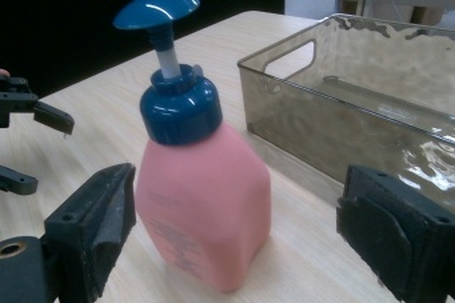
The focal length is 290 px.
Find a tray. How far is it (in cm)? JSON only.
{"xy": [368, 90], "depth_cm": 33.7}
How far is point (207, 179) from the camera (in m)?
0.140
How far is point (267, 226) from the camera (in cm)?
20.0
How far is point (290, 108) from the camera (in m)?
0.243
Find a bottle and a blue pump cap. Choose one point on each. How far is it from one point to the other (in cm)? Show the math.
Bottle: at (203, 194), depth ≈ 14.1 cm
Blue pump cap: at (180, 104), depth ≈ 12.6 cm
Gap in the image plane ≈ 4.2 cm
Depth gap = 14.1 − 12.6 = 1.5 cm
Distance = √(gap in the image plane² + depth gap²) = √(4.2² + 1.5²) = 4.5 cm
